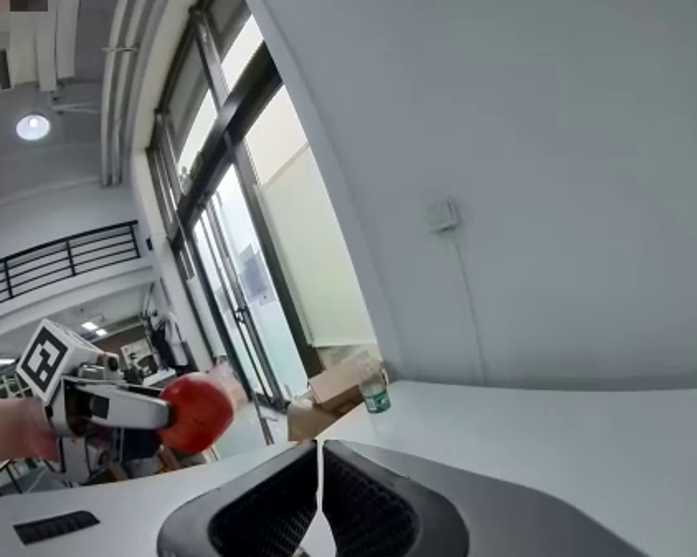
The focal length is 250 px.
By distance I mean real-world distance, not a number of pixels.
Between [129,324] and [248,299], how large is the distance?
3.02 m

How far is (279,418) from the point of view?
6.754 ft

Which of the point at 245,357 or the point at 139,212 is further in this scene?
the point at 139,212

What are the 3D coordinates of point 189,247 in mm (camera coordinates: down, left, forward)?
(-423, 1875, 2647)

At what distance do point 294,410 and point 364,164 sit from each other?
3.175 feet

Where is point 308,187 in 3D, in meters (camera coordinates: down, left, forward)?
(-0.514, 0.219, 1.377)

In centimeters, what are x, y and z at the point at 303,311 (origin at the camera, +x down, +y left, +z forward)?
(22.3, 30.9, 167.4)

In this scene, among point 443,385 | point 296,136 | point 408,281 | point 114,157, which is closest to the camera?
point 443,385

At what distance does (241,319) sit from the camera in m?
2.18

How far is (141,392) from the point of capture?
20.4 centimetres

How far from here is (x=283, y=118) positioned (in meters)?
1.41

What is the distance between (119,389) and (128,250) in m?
4.78

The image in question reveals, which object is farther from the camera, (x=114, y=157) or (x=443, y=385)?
(x=114, y=157)

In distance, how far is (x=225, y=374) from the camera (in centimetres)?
257.7

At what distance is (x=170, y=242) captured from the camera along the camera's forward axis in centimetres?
311.8

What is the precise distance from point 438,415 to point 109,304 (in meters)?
4.88

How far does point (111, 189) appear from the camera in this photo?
335.3cm

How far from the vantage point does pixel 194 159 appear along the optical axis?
2047 mm

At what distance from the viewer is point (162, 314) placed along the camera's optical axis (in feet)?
10.10

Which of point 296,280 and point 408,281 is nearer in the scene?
point 408,281

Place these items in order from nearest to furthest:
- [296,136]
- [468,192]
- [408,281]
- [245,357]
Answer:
1. [468,192]
2. [408,281]
3. [296,136]
4. [245,357]

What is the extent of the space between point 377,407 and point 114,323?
4.69 m

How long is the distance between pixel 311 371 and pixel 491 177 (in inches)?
62.52
